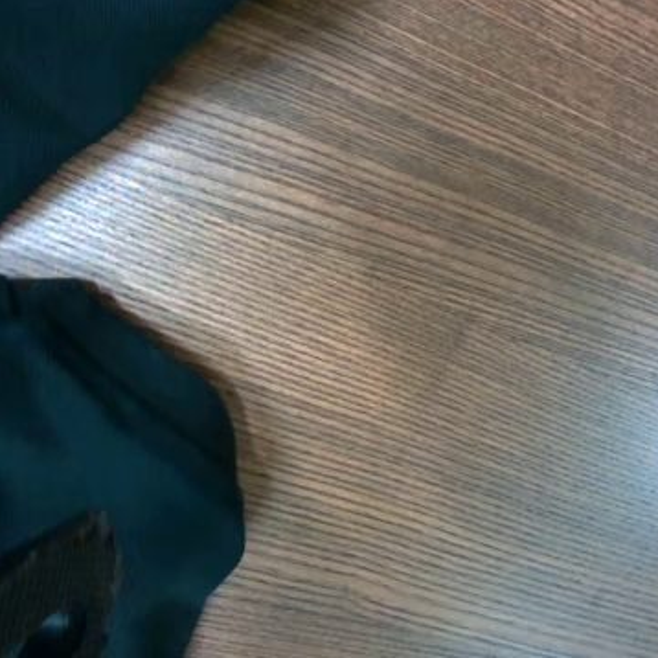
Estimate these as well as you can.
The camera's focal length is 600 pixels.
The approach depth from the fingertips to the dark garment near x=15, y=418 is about 0.042 m.
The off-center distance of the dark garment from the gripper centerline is 0.091 m left.
